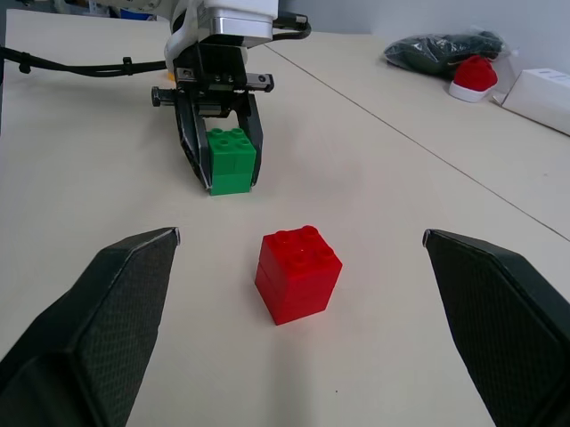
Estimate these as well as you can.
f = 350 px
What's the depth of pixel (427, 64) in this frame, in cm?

65.1 cm

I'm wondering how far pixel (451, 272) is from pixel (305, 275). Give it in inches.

3.2 in

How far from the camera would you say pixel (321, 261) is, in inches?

6.5 in

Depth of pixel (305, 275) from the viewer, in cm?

15.9 cm

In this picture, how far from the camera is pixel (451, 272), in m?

0.086 m

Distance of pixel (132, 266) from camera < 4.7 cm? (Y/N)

N

